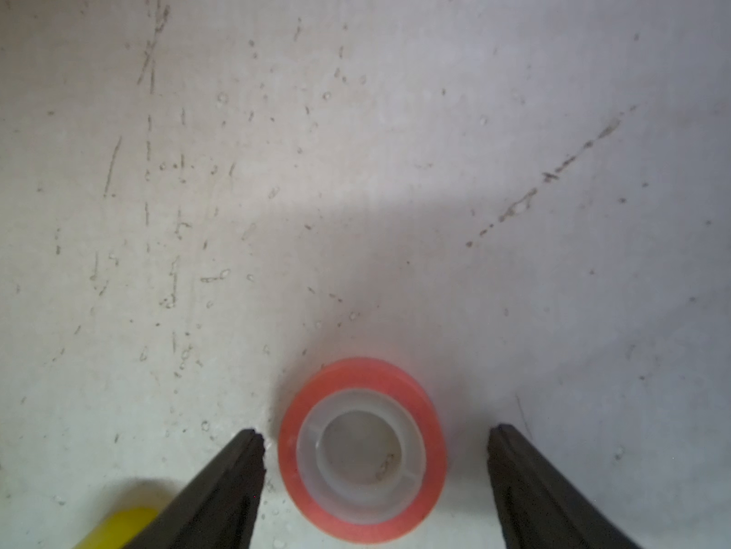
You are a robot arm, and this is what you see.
Q: depth check: the spot at pixel x=64, y=233 beyond the spot at pixel x=727, y=461? (Y/N)
A: Y
Q: Is the spot at pixel x=524, y=223 at less than 22 cm from the camera? (Y/N)
A: Y
Q: what is distance between the spot at pixel x=727, y=461 and the spot at pixel x=524, y=223
Round it.
A: 9 cm
